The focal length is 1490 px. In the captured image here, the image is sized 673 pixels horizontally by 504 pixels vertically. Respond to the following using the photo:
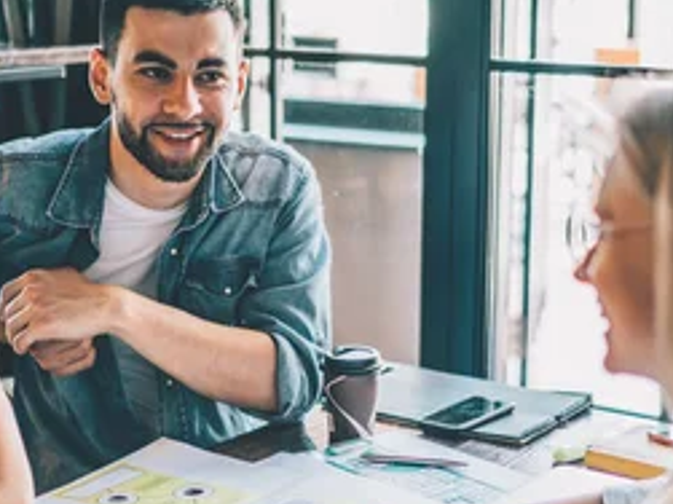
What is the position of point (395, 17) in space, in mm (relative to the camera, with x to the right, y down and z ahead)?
(111, -445, 2864)

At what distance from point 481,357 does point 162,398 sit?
0.90m

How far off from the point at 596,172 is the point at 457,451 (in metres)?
0.76

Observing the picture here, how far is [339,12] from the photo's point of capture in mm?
2954

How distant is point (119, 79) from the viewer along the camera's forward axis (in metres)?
2.12

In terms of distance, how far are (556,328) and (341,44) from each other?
0.70m

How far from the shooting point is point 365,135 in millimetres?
2941

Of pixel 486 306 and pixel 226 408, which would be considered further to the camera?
pixel 486 306

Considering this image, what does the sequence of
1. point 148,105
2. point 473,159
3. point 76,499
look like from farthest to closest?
point 473,159 → point 148,105 → point 76,499

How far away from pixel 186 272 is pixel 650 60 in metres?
0.97

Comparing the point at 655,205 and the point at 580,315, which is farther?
the point at 580,315

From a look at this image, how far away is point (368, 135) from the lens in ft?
9.63

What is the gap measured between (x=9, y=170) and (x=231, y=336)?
18.7 inches

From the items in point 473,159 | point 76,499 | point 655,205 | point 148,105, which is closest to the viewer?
point 655,205

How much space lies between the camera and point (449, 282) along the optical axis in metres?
2.79

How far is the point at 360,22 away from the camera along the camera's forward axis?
115 inches

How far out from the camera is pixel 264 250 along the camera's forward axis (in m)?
2.10

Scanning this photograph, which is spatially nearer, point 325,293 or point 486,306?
point 325,293

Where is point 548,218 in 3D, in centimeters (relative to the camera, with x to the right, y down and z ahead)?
(40, -6, 281)

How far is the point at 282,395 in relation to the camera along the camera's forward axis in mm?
1957

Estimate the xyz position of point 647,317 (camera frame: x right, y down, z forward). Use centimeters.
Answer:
(22, 5, 106)

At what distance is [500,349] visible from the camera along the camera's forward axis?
284 cm

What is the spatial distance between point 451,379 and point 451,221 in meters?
0.70
